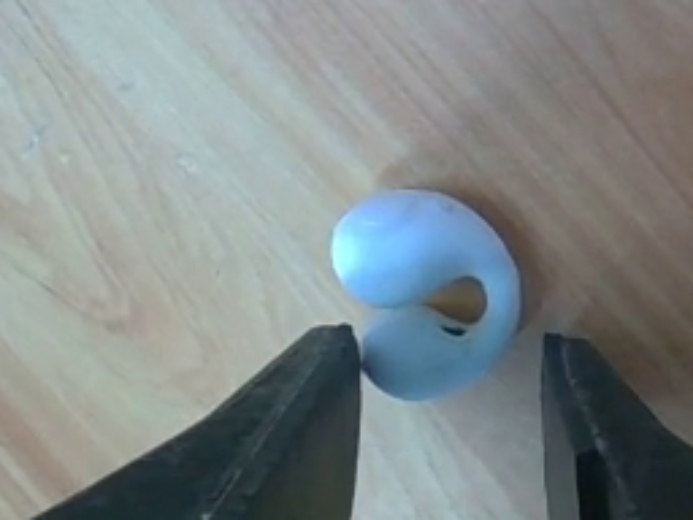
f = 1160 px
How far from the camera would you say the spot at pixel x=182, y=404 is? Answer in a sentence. The range from the camera to the spot at pixel x=182, y=404 is 19.1cm.
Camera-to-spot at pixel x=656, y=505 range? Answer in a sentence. The spot at pixel x=656, y=505 is at a depth of 8.5cm.
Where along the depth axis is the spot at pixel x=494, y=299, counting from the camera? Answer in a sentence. The camera depth at the spot at pixel x=494, y=299 is 14.6cm.
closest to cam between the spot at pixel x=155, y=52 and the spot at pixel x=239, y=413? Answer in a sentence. Weighing the spot at pixel x=155, y=52 against the spot at pixel x=239, y=413 for camera distance, the nearer is the spot at pixel x=239, y=413.
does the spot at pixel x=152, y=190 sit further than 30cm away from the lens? no
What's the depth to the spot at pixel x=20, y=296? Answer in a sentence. The spot at pixel x=20, y=296 has a depth from the camera of 20.1cm.
